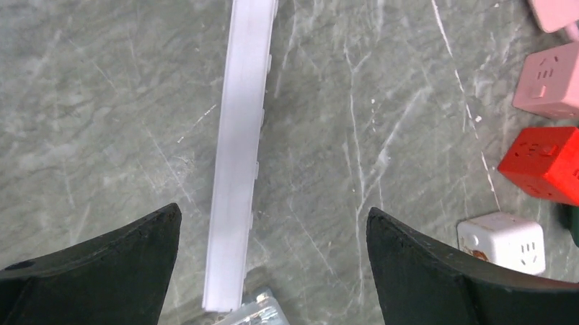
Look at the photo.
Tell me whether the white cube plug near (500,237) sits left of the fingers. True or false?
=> false
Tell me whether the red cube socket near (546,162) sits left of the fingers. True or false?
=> false
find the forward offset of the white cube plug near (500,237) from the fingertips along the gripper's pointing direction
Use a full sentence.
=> Projected onto the approach axis, the distance from the fingertips to the white cube plug near (500,237) comes to 6.7 centimetres.
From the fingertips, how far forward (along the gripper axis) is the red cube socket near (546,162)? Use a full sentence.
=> Ignoring sideways offset, the red cube socket near (546,162) is ahead of the fingertips along the gripper's pointing direction by 12.5 centimetres.
